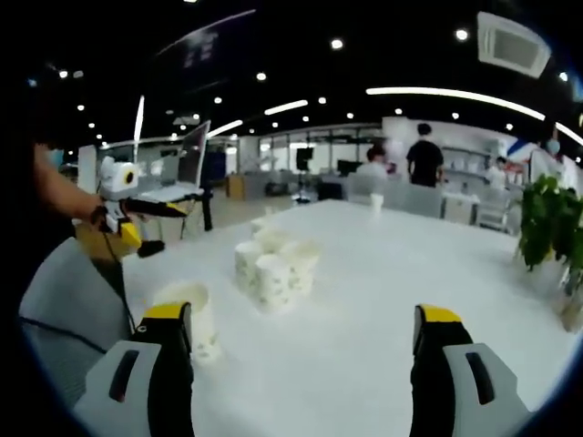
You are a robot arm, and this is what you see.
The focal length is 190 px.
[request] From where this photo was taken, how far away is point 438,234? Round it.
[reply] roughly 63 centimetres
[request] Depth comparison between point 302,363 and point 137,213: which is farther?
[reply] point 137,213
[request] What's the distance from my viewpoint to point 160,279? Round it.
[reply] roughly 33 centimetres
